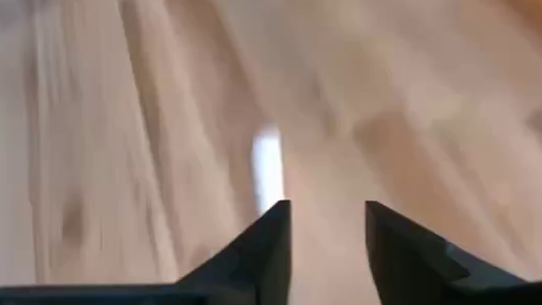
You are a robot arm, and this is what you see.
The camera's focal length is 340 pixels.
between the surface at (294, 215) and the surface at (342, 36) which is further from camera surface at (342, 36)
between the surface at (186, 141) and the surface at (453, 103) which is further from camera surface at (186, 141)
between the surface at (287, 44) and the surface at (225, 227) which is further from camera surface at (287, 44)
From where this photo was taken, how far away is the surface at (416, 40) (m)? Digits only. 0.229
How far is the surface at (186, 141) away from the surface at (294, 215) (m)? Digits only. 0.099
